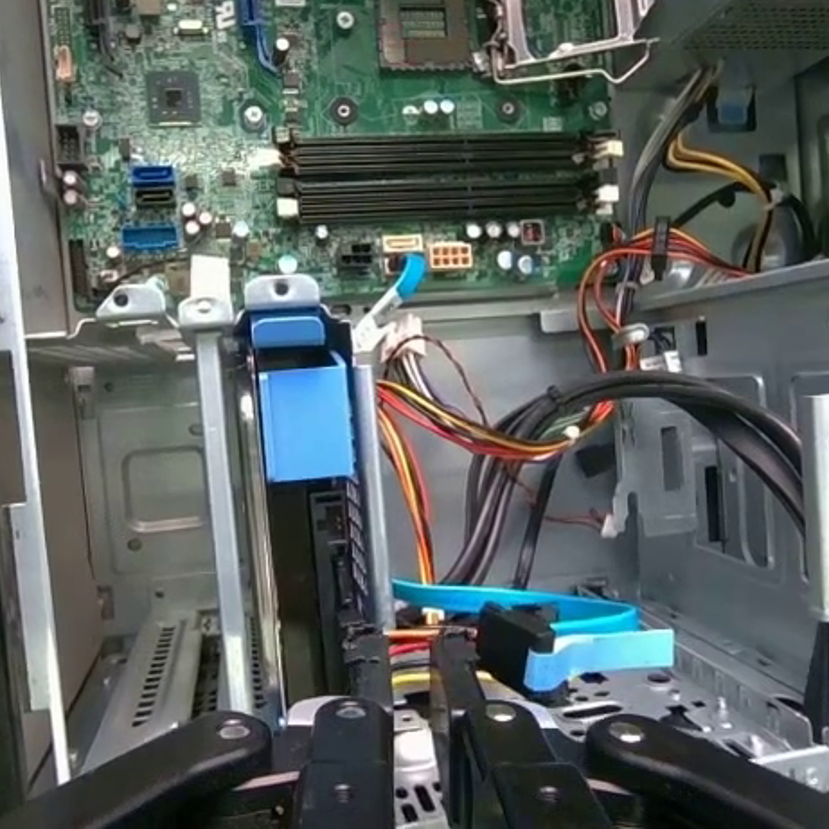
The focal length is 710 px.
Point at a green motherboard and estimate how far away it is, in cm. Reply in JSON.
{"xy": [186, 69], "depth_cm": 30.3}
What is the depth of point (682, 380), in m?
0.258
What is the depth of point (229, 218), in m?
0.305
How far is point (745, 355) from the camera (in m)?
0.260
